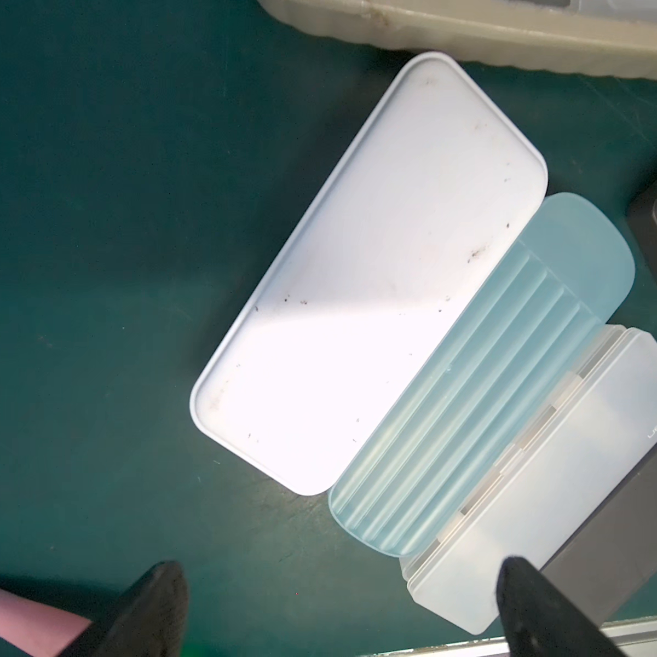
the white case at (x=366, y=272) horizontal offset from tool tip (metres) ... right: 0.010
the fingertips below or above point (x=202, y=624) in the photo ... above
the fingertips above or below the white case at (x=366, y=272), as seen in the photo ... below
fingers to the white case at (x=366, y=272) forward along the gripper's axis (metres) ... 0.109
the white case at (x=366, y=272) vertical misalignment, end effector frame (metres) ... up: 0.036
